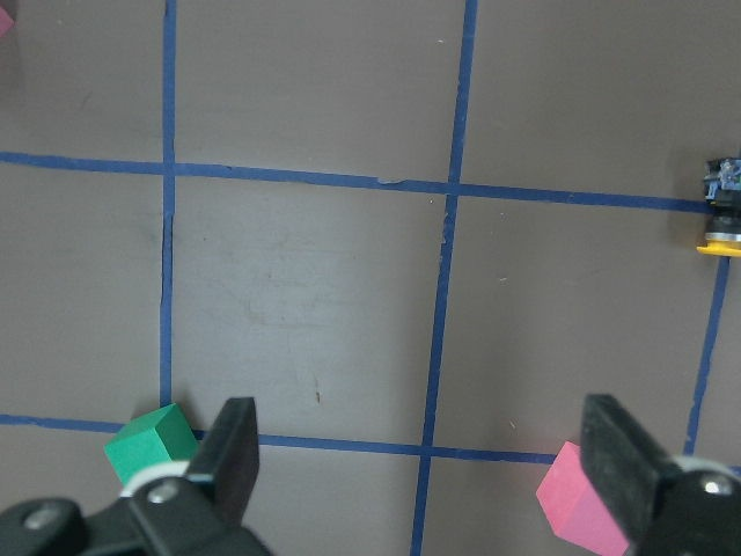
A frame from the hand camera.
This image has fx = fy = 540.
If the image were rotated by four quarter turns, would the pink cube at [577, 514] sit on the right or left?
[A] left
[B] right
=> [B] right
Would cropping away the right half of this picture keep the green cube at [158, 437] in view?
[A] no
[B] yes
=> [B] yes
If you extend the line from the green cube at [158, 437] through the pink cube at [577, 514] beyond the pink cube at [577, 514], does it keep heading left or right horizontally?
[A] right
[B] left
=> [A] right
